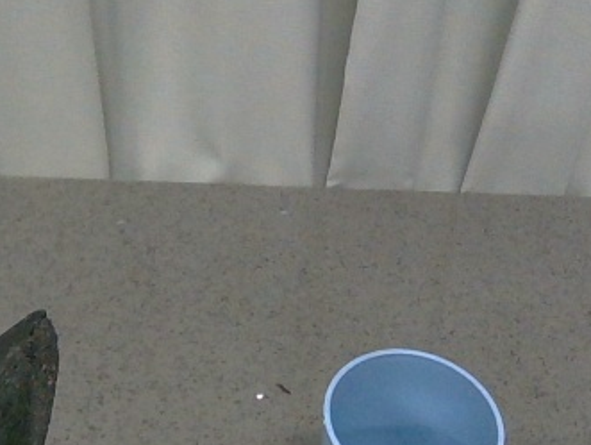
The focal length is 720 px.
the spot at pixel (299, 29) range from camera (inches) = 22.7
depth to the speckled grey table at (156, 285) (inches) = 21.0
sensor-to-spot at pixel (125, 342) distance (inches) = 19.0
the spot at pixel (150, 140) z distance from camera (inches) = 25.4
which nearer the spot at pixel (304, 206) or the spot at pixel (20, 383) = spot at pixel (20, 383)
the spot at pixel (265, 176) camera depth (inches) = 25.8
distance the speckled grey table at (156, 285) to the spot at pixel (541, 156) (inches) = 14.1
